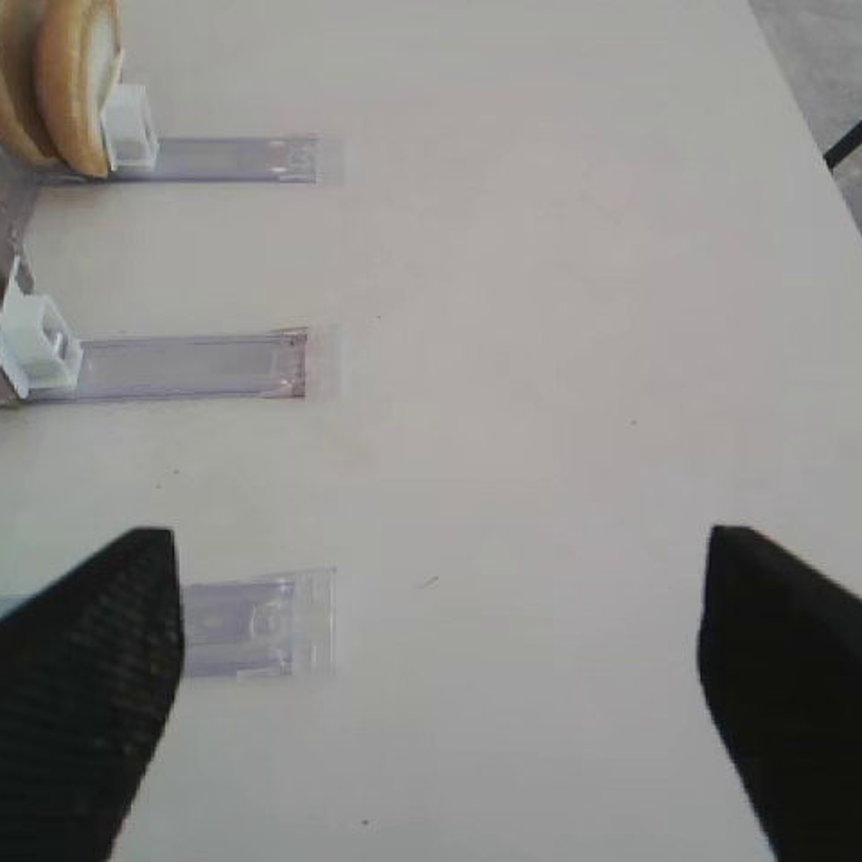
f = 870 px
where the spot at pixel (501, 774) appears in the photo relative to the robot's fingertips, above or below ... below
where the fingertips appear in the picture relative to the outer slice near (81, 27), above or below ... below
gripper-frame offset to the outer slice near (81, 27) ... 14 cm to the left, 8 cm up and 27 cm forward
